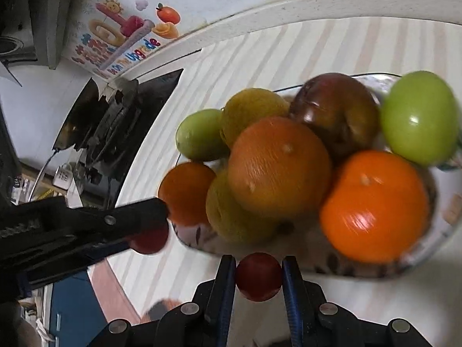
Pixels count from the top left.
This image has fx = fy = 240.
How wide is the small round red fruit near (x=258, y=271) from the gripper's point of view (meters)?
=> Probably around 0.025 m.
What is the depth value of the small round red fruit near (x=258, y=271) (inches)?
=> It's about 4.6 in away.
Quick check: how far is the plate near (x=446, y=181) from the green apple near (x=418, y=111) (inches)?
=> I'd say 2.0 in.
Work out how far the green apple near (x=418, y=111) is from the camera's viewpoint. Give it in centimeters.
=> Somewhere near 10.3 cm.
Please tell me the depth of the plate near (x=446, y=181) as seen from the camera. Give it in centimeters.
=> Estimated at 11.9 cm.
